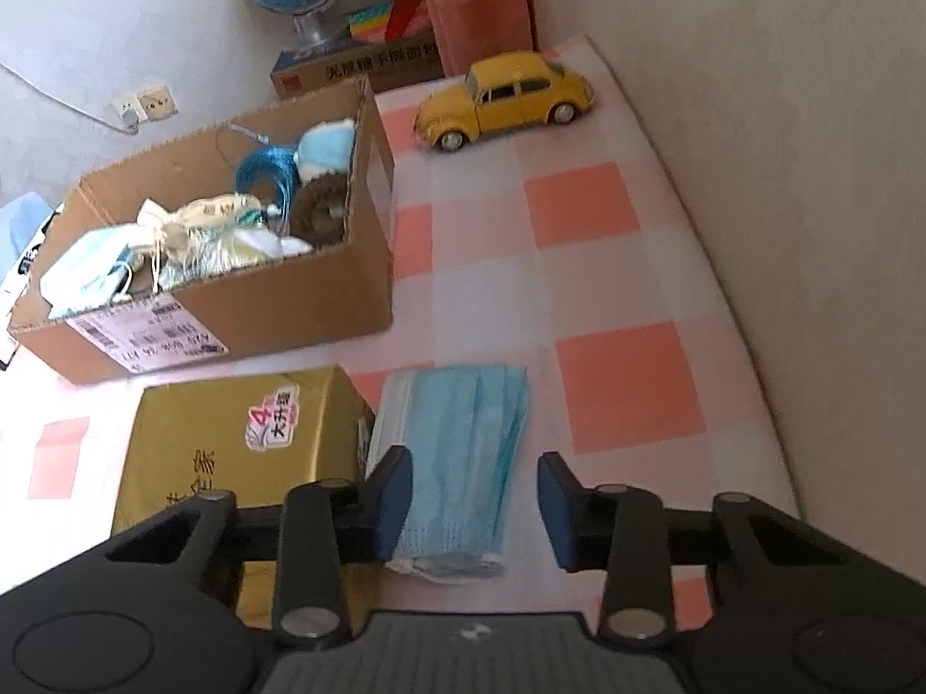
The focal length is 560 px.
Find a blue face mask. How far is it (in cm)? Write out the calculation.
Position in the image: (459, 419)
Opposite edges: (426, 577), (458, 365)
Apparent size = √((458 − 426)² + (577 − 365)²) = 214 px
Real size ≈ 8.3 cm
Depth = focal length × real size / apparent size = 560 × 8.3 / 214 = 21.7 cm
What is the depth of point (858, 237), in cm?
13.2
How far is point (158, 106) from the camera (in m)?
1.121
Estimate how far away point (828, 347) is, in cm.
15.9
